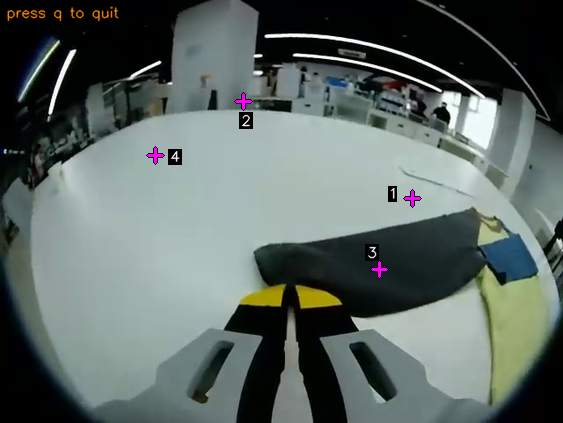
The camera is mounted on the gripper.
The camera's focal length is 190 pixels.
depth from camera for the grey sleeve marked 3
6.5 inches.
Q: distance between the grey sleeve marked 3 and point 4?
21.7 inches.
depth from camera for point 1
11.7 inches.
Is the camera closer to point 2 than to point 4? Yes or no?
No.
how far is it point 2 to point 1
119.7 inches.
